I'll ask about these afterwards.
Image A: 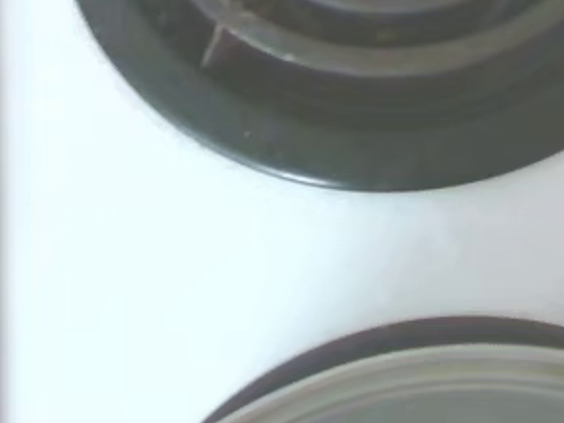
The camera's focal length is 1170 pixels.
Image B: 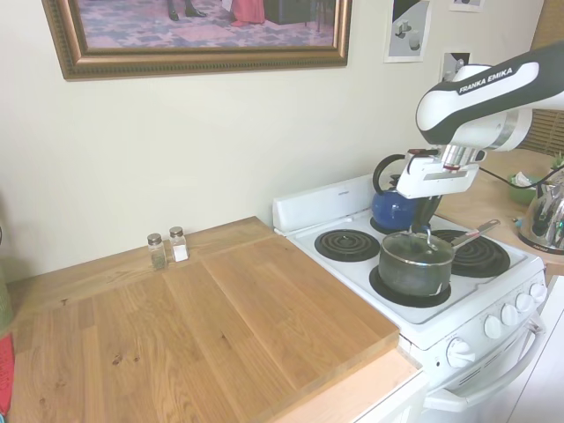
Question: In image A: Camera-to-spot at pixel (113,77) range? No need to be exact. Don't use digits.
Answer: Thirty-three centimetres.

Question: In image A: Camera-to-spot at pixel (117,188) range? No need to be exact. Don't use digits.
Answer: Thirty-two centimetres.

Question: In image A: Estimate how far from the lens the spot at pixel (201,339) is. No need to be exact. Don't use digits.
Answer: Thirty-one centimetres.

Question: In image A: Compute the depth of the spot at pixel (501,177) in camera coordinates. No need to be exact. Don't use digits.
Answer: Thirty-two centimetres.

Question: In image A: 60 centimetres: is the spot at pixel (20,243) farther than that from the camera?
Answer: Nope.

